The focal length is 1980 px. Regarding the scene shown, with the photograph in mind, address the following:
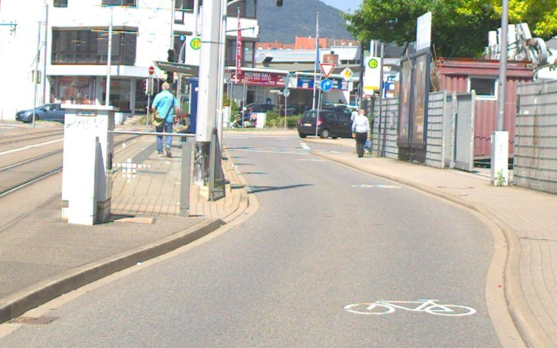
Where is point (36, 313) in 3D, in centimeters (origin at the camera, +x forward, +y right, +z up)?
(1429, -174, -100)

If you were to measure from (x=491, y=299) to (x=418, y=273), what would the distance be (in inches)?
96.5

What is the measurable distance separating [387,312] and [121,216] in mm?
8844

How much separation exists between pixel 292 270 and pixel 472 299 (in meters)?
3.02

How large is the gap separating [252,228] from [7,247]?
6285 millimetres

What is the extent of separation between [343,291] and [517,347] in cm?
377

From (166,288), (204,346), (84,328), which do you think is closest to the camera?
(204,346)

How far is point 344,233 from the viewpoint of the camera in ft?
78.7

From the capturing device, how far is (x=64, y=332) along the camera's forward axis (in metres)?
13.2

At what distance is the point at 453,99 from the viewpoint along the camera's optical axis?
54.4 meters

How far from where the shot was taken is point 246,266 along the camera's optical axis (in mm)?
19010

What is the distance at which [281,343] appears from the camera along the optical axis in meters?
12.7

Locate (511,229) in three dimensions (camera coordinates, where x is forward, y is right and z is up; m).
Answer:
(25.18, 2.95, -0.70)

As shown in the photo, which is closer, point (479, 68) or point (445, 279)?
point (445, 279)

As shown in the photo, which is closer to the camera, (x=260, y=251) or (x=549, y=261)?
(x=549, y=261)

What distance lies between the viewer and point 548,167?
38.1m

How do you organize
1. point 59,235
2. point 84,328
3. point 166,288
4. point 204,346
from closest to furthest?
point 204,346 → point 84,328 → point 166,288 → point 59,235

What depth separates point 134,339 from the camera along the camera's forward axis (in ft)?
42.3

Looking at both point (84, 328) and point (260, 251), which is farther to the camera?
point (260, 251)

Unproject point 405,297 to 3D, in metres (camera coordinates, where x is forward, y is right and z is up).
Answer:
(15.94, 1.01, -0.99)

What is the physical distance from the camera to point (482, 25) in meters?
72.2

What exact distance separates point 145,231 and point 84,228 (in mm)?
748

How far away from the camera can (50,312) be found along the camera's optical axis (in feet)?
47.4
